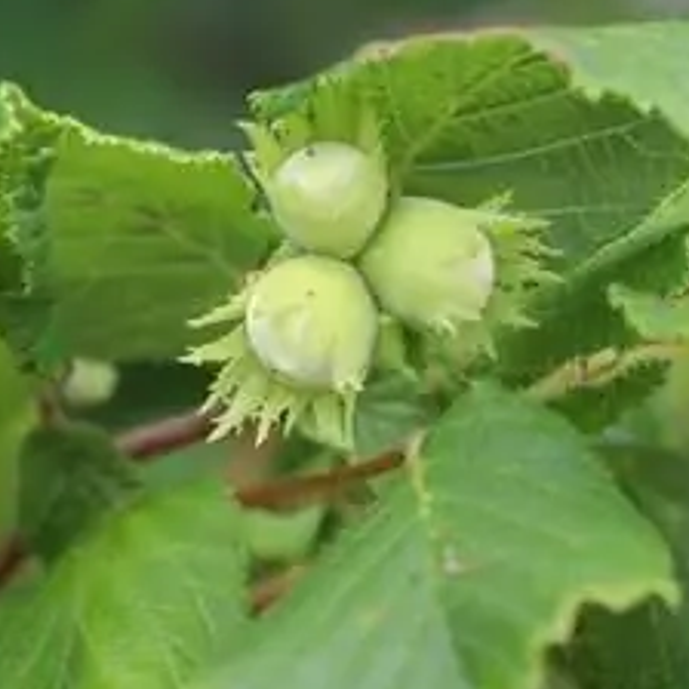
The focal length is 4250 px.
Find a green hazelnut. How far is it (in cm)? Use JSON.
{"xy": [312, 324], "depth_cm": 49.0}
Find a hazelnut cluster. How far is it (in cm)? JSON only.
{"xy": [355, 284], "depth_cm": 49.4}
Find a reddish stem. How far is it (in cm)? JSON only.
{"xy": [318, 484], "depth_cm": 54.7}
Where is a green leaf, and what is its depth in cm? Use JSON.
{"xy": [561, 118], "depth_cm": 50.2}
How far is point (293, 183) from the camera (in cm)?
49.0
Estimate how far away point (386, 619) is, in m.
0.47
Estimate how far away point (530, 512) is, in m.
0.48
